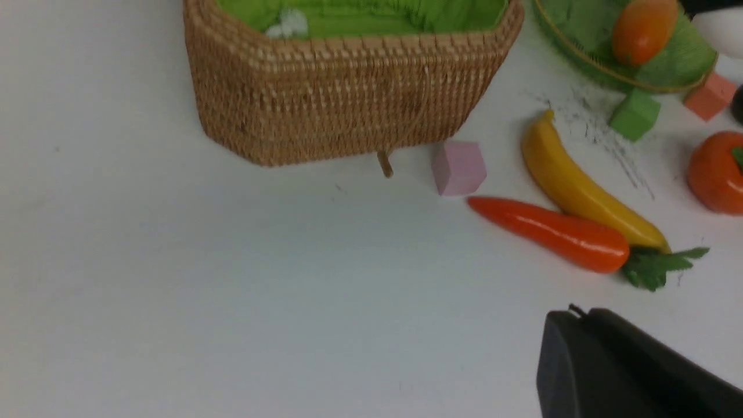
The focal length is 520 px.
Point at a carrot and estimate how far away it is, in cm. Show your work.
Location: (551, 232)
Opposite edges: (466, 201), (627, 258)
Span in pixels = sqrt((627 - 466)^2 + (258 - 201)^2) = 171 px
Actual span: about 14.7 cm
Distance from the camera = focal length * actual span / span in pixels = 520 * 14.7 / 171 = 44.7 cm
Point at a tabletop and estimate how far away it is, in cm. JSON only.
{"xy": [232, 301], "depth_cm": 40.2}
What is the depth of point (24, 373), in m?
0.347
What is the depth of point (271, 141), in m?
0.419
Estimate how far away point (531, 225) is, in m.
0.471
